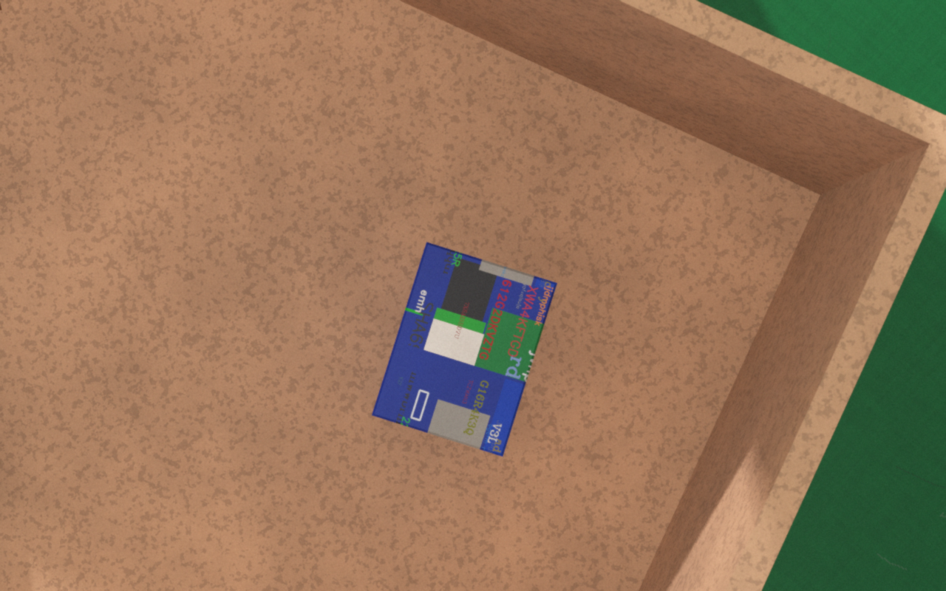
**Tell me the distance from the viewpoint to the surface at column 935, row 178. (Unit: centimetres) A rough figure will do. Just the number.**
53

**Tell me the distance from the viewpoint to the box at column 464, row 349. (Unit: centimetres) A rough figure will do. Just the number.**
64

**Tell me the distance from the viewpoint to the surface at column 667, row 467. (Unit: centimetres) A rough figure will do. Just the number.**
69

